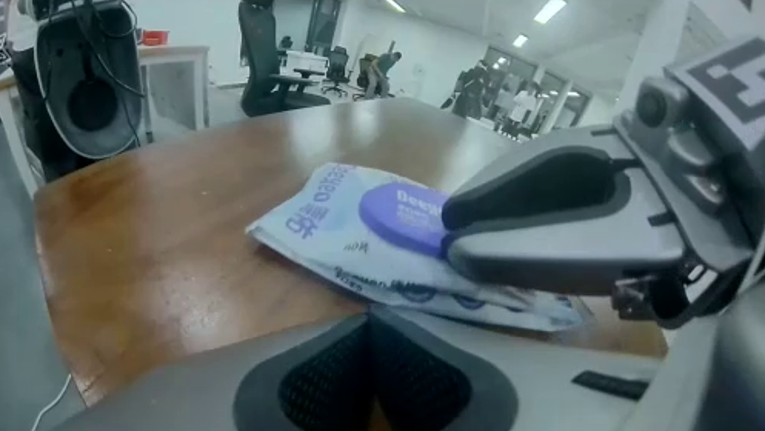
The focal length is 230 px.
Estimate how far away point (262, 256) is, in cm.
12.7
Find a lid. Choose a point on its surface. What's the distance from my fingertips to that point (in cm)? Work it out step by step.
Where the fingertips would meet: pixel (380, 303), depth ≈ 11.0 cm
Lid: pixel (400, 214), depth ≈ 12.8 cm
Ahead = object depth − fingertip depth = 12.8 − 11.0 = 1.8 cm
Right of the fingertips ≈ 1.2 cm
Down from the fingertips ≈ -4.4 cm
Total distance = √(ahead² + right² + down²) = √(1.8² + 1.2² + (-4.4)²) = 4.9 cm
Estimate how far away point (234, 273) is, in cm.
11.3
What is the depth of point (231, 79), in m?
3.437
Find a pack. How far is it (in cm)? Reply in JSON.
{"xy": [330, 220], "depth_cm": 13.0}
